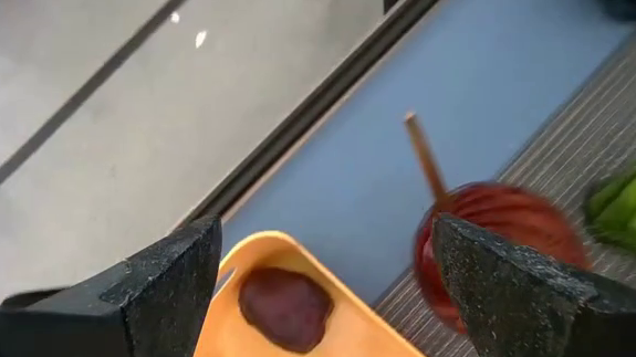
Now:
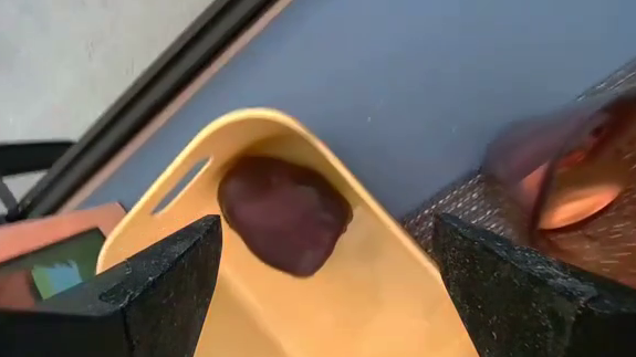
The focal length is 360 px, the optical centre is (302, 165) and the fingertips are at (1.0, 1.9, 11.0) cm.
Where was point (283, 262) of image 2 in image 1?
[287, 342]
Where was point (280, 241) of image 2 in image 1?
[284, 325]
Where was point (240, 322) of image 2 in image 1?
out of view
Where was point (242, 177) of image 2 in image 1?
[256, 282]
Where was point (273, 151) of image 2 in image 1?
[277, 264]
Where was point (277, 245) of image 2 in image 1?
[282, 329]
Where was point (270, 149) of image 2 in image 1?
[275, 263]
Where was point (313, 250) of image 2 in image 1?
[306, 330]
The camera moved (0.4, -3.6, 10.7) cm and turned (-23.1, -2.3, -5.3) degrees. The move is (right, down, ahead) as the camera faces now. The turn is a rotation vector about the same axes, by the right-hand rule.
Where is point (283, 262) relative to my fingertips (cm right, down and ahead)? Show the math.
Same point in image 1: (287, 342)
Lens distortion: small
Corrected for the turn = (287, 342) rotated by (23.1, 2.3, 5.3) degrees = (294, 183)
Parallax in y = 183 - 262 = -79 px
Pixels from centre = 183 - 165 = 18 px
Depth = (focal length × move down - pixels from centre × move ahead) / parallax = (360 × (-3.6) - 18 × 10.7) / (-79) = (-1296 - 192.6) / (-79) = -1488.6 / (-79) = 18.8 cm
Right of the camera = (x - centre x) × depth / focal length = (283 - 302) × 18.8 / 360 = -1.0 cm
Down from the camera = (y - centre y) × depth / focal length = (262 - 165) × 18.8 / 360 = 5.1 cm
Offset = (right, down, depth) - fingertips = (-1.0, 5.1, 18.8) - (1.0, 1.9, 11.0) = (-2.0, 3.2, 7.8) cm
Between the fingers? no
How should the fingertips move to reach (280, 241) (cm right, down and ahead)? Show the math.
Same point in image 1: (284, 325)
Lens distortion: small
Corrected for the turn = (284, 325) rotated by (23.1, 2.3, 5.3) degrees = (293, 169)
Parallax in y = 169 - 241 = -72 px
Pixels from centre = 169 - 165 = 4 px
Depth = (focal length × move down - pixels from centre × move ahead) / parallax = (360 × (-3.6) - 4 × 10.7) / (-72) = (-1296 - 42.8) / (-72) = -1338.8 / (-72) = 18.6 cm
Right of the camera = (x - centre x) × depth / focal length = (280 - 302) × 18.6 / 360 = -1.1 cm
Down from the camera = (y - centre y) × depth / focal length = (241 - 165) × 18.6 / 360 = 3.9 cm
Offset = (right, down, depth) - fingertips = (-1.1, 3.9, 18.6) - (1.0, 1.9, 11.0) = (-2.1, 2.0, 7.6) cm
Between the fingers? no
